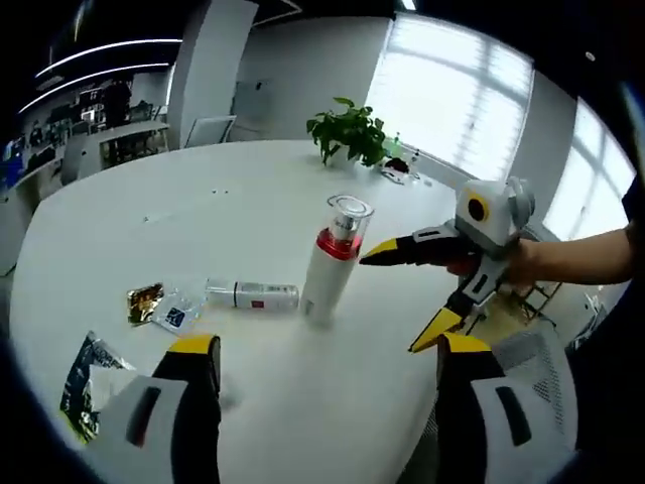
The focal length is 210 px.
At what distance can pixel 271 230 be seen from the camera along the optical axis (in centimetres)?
42.1

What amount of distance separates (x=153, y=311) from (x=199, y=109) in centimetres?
281.2

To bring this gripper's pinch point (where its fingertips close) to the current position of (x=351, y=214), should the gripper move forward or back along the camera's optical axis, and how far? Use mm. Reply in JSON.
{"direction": "forward", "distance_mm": 59}

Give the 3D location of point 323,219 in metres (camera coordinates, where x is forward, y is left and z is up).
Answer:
(0.513, 0.011, 0.053)

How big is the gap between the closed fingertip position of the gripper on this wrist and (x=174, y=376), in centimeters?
9.0

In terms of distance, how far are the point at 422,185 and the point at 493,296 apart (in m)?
1.227

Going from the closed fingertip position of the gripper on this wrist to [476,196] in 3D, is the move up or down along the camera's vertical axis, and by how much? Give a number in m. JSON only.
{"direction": "up", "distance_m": 0.095}

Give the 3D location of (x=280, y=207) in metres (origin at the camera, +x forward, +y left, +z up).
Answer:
(0.511, 0.115, 0.084)

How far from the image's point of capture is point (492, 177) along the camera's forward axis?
1709 mm

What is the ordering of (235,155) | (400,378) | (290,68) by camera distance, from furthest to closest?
(290,68), (235,155), (400,378)

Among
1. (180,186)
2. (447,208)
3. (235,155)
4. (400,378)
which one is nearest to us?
(400,378)

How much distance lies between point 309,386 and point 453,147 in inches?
95.68

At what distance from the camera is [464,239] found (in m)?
0.210

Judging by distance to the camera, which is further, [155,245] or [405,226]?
[405,226]

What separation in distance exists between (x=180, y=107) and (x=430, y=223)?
282.7 cm

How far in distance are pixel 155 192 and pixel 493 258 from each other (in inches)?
27.72

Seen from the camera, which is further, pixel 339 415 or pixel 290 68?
pixel 290 68

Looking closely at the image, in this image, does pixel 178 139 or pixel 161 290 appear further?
pixel 178 139

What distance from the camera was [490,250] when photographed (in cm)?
17.2

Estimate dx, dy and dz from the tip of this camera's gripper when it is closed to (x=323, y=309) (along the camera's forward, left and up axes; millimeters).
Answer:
(122, 3, -30)

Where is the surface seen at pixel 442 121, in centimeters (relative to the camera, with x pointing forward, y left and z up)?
(177.4, -123.8, 128.5)

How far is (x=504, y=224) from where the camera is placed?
0.490 feet

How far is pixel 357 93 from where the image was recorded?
6.776 ft

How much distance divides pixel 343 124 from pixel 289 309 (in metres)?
0.807

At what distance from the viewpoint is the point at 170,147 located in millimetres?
2080

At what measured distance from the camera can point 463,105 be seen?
1571 millimetres

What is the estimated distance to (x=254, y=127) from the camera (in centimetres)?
289.5
